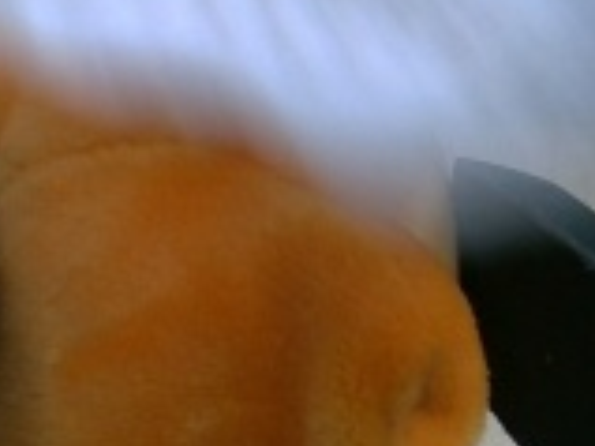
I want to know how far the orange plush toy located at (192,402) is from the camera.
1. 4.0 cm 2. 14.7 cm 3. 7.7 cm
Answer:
3. 7.7 cm
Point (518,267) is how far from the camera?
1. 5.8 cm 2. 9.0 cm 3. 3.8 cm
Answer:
2. 9.0 cm
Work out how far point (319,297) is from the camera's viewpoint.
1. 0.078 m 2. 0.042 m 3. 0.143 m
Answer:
1. 0.078 m
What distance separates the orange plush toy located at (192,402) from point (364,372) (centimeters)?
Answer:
1.6 cm
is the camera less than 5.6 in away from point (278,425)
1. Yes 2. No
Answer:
1. Yes
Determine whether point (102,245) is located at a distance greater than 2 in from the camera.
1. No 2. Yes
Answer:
2. Yes
